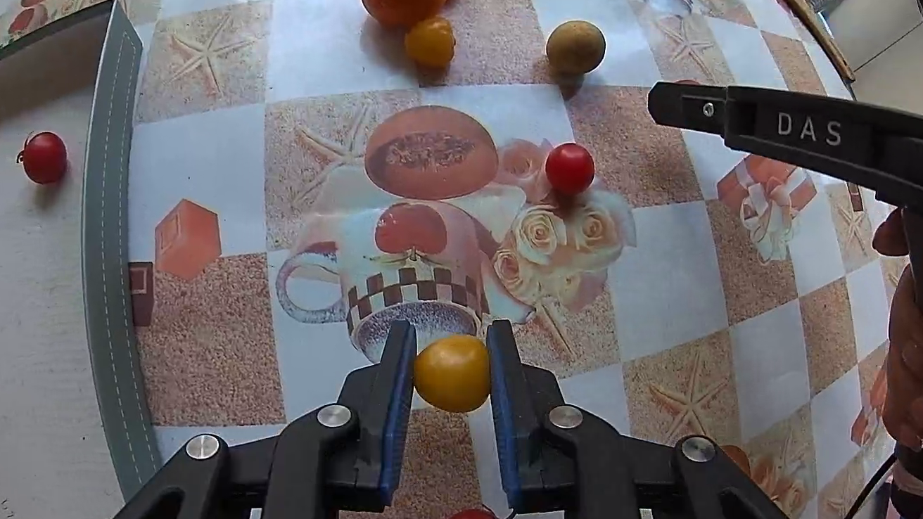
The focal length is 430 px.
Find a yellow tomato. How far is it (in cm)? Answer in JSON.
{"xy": [453, 368], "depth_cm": 10.6}
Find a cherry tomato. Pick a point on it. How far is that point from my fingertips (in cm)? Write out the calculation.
Where the fingertips would meet: pixel (451, 334), depth ≈ 13.1 cm
Cherry tomato: pixel (570, 168), depth ≈ 16.2 cm
Ahead = object depth − fingertip depth = 16.2 − 13.1 = 3.1 cm
Right of the fingertips ≈ 4.6 cm
Down from the fingertips ≈ -5.5 cm
Distance = √(ahead² + right² + down²) = √(3.1² + 4.6² + (-5.5)²) = 7.8 cm
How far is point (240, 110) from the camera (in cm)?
16.2
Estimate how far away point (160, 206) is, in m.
0.146
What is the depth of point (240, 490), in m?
0.059
